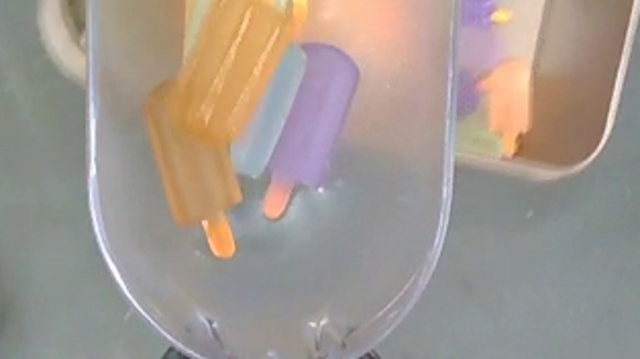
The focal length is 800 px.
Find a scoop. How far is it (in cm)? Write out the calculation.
Pixel: (272, 321)
Edges: (102, 249), (437, 249)
Apparent size = 437 − 102 = 335 px
Actual size ≈ 6.0 cm
Distance = focal length × actual size ÷ apparent size = 800 × 6.0 ÷ 335 = 14.3 cm
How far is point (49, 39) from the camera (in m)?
0.258
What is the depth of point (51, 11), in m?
0.259
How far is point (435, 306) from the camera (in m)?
0.323
